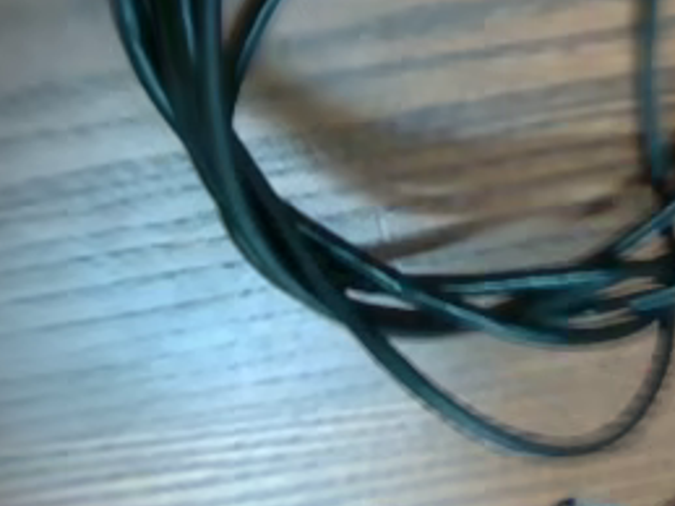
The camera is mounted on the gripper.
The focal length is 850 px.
**How far does pixel [418, 379] lie from the point of view of this shot?**
About 0.21 meters

**How much distance separates the camera from pixel [162, 434]?**
About 0.22 meters

**Range to pixel [71, 275]?**
About 0.19 meters

